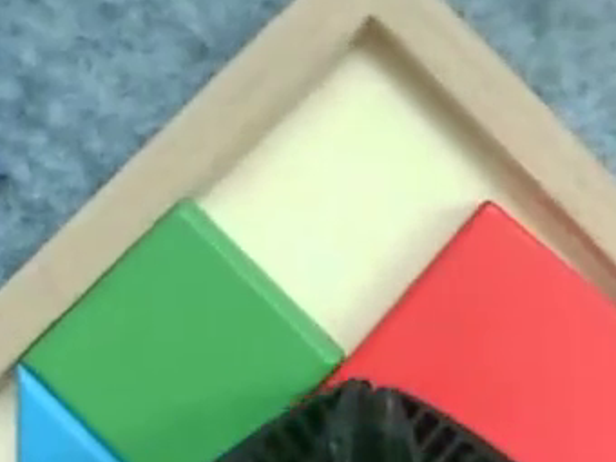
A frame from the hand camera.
For this image, determine the depth of the green square near (180, 348).
Options: 27 cm | 57 cm | 13 cm
13 cm

How much distance separates the camera from the big red triangle near (551, 386)?
Options: 12 cm | 7 cm | 21 cm
12 cm

What's the depth of the tray near (187, 158) in this frame?
Options: 9 cm | 20 cm | 13 cm
13 cm

How far away does the surface at (234, 55) sit from the point where this was shot?
Options: 22 cm | 5 cm | 9 cm | 14 cm
14 cm

Compute the depth of the surface at (508, 336) in camera coordinates.
Options: 5 cm | 19 cm | 12 cm | 8 cm
12 cm

What is the depth value of the surface at (234, 169)?
Options: 21 cm | 9 cm | 32 cm | 14 cm
14 cm

depth from camera for the surface at (35, 459)
Options: 8 cm | 24 cm | 13 cm
13 cm

quick q: the surface at (118, 87) under 7 cm from the cam?
Options: Yes | No
No

